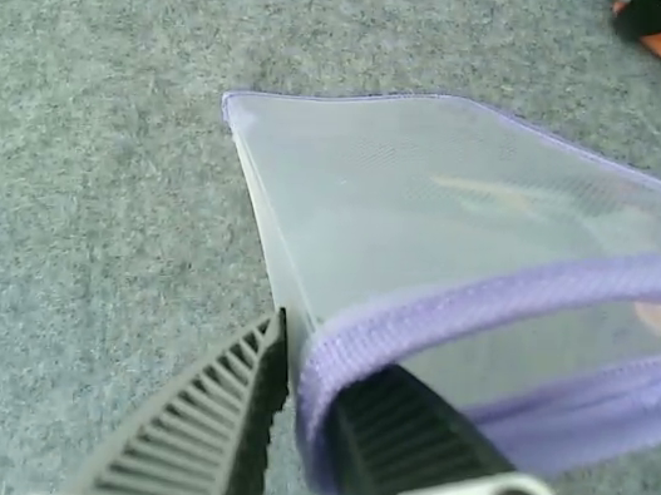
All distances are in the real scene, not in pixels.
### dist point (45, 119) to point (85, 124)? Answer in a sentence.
Between point (45, 119) and point (85, 124), the distance is 17 mm.

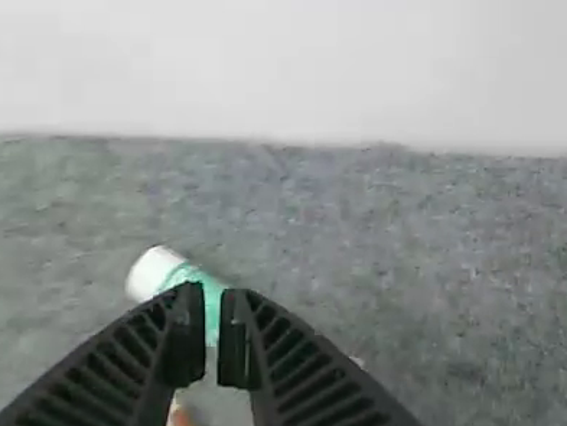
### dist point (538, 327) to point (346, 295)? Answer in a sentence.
Between point (538, 327) and point (346, 295), the distance is 63 mm.

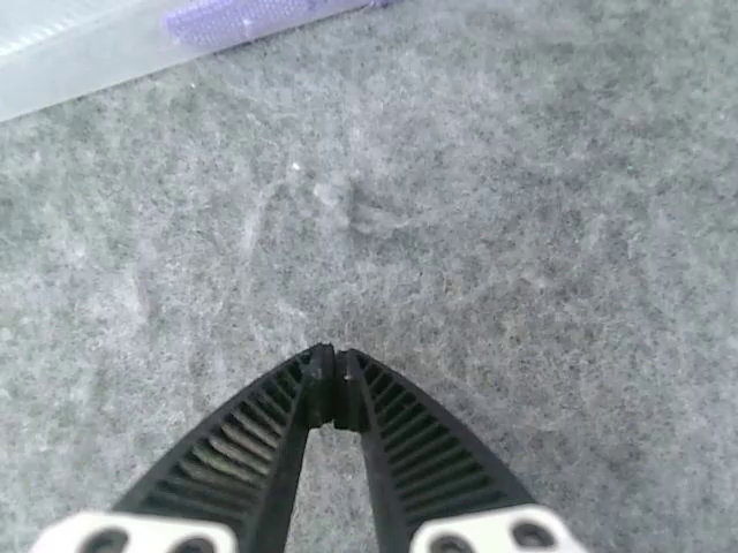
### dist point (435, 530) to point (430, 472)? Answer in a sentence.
Between point (435, 530) and point (430, 472), the distance is 18 mm.

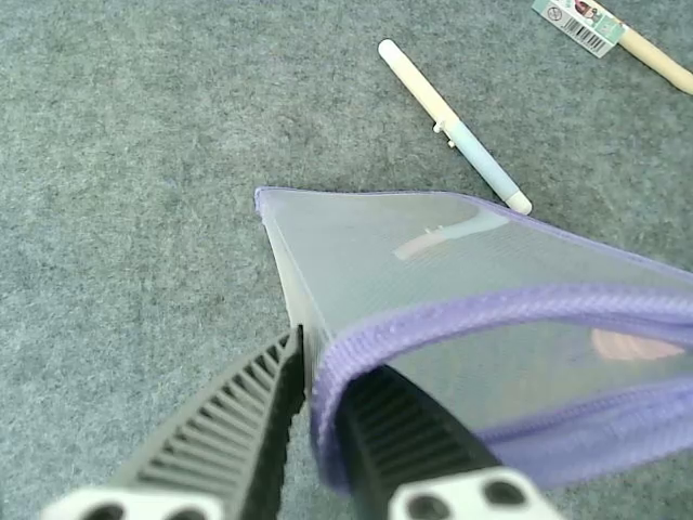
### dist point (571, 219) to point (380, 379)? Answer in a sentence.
Between point (571, 219) and point (380, 379), the distance is 209 mm.

